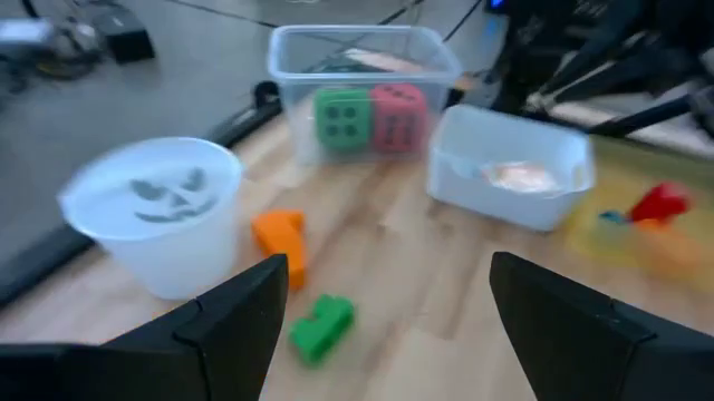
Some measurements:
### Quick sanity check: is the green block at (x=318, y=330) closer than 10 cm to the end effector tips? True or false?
false

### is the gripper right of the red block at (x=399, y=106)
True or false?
false

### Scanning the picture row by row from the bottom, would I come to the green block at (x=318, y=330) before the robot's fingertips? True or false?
true

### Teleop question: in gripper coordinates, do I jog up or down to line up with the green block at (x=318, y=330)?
down

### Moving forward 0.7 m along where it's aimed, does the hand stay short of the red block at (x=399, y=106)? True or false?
false

